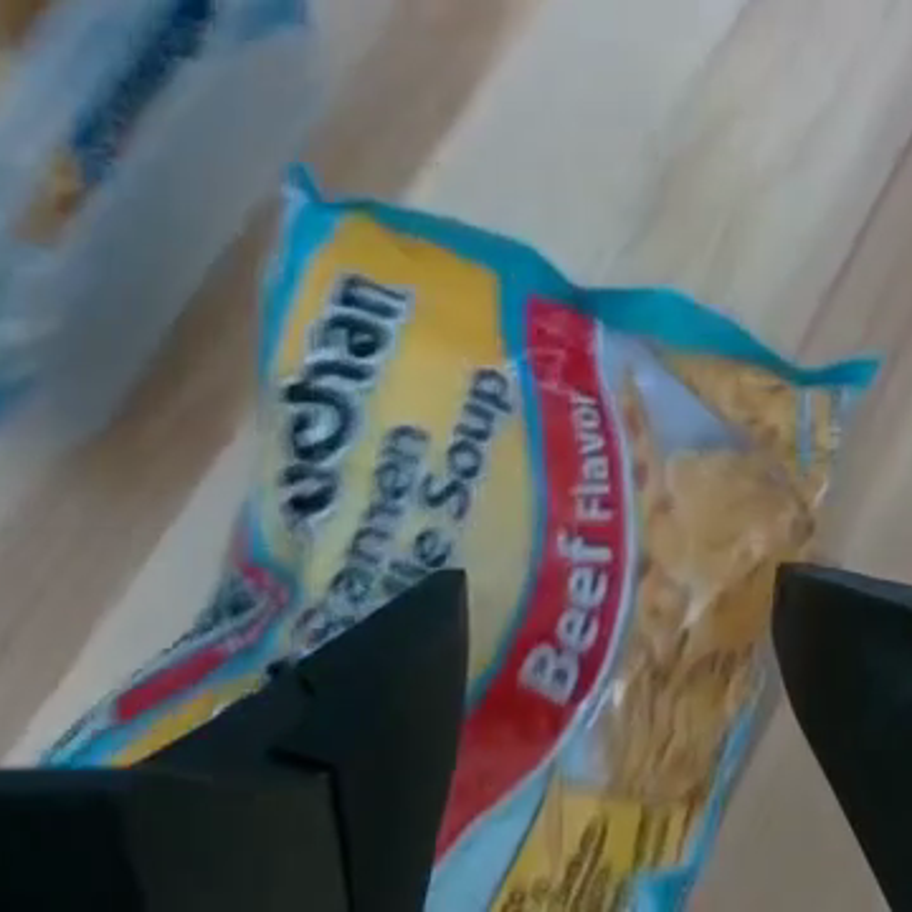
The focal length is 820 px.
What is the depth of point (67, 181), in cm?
13.3
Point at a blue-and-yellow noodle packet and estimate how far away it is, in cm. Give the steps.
Location: (533, 429)
Endpoints: (256, 481), (766, 680)
Apparent size = √((766 − 256)² + (680 − 481)²) = 547 px
True size ≈ 9.7 cm
Depth = focal length × true size ÷ apparent size = 820 × 9.7 ÷ 547 = 14.5 cm
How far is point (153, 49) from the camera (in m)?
0.141
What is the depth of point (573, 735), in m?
0.128
